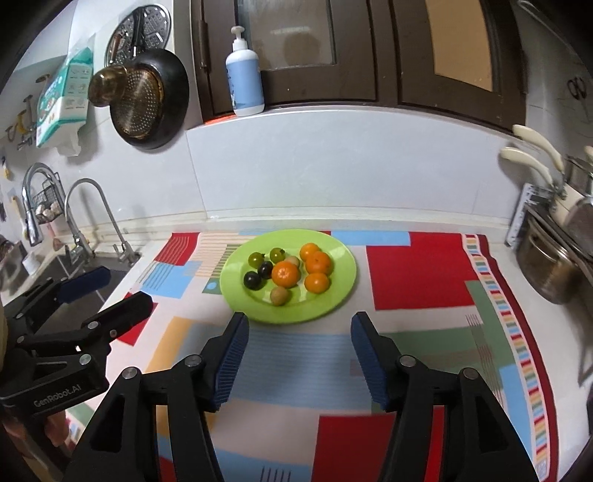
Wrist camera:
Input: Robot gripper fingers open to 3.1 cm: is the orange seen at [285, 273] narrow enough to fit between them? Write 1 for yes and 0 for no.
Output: 0
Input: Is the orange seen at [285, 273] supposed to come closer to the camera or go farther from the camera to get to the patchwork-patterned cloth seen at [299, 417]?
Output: closer
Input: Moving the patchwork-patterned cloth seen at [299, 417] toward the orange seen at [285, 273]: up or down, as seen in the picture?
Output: up
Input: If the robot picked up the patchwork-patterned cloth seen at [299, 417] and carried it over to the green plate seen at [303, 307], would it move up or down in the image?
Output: up
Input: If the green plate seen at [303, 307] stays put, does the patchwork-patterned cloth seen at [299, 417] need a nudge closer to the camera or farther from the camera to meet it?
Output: farther
